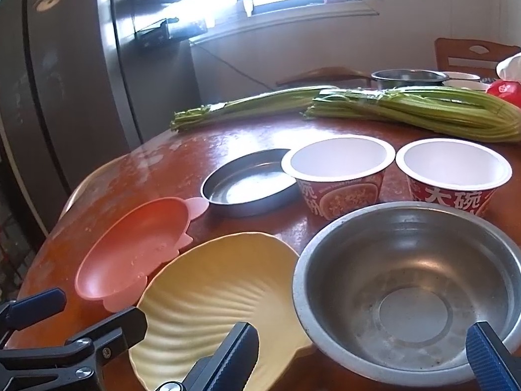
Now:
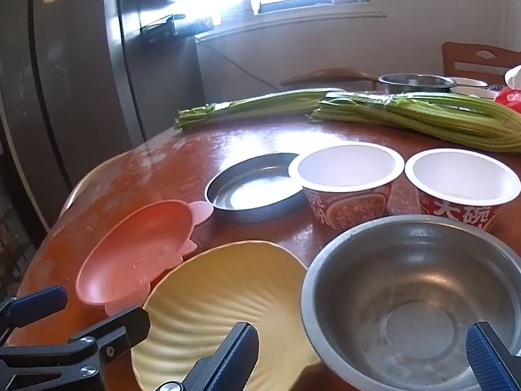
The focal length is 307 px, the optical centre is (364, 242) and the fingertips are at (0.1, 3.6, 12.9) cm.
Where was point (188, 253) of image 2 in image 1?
[184, 246]
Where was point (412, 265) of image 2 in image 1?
[404, 251]
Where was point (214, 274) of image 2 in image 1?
[209, 267]
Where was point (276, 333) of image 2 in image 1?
[271, 321]
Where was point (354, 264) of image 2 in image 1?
[346, 251]
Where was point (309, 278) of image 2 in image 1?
[300, 266]
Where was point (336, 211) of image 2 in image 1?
[329, 201]
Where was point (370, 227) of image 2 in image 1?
[361, 214]
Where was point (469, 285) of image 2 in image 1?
[462, 269]
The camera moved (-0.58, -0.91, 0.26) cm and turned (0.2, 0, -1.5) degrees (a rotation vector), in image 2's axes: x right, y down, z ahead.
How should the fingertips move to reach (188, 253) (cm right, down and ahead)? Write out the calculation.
In image 1: (184, 246)
Lens distortion: too large to triangulate
Estimated depth ≈ 23.2 cm
Right of the camera ≈ -15.1 cm
Down from the camera ≈ 0.9 cm
Offset = (right, down, depth) - fingertips = (-15.1, 0.9, 23.2) - (0.1, 3.6, 12.9) = (-15.2, -2.7, 10.3) cm
Between the fingers? no
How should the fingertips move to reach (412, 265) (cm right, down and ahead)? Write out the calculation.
In image 1: (404, 251)
Lens distortion: small
Corrected for the turn = (404, 251) rotated by (-0.2, 0, 1.5) degrees = (404, 253)
Shift in y = 253 - 265 = -12 px
Pixels from centre = 253 - 242 = 11 px
Depth = (focal length * move down - pixels from centre * move ahead) / shift = (307 * (-0.91) - 11 * 0.26) / (-12) = (-279.37 - 2.86) / (-12) = -282.23 / (-12) = 23.5 cm
Right of the camera = (x - centre x) * depth / focal length = (412 - 364) * 23.5 / 307 = 3.7 cm
Down from the camera = (y - centre y) * depth / focal length = (265 - 242) * 23.5 / 307 = 1.8 cm
Offset = (right, down, depth) - fingertips = (3.7, 1.8, 23.5) - (0.1, 3.6, 12.9) = (3.6, -1.8, 10.6) cm
Between the fingers? no
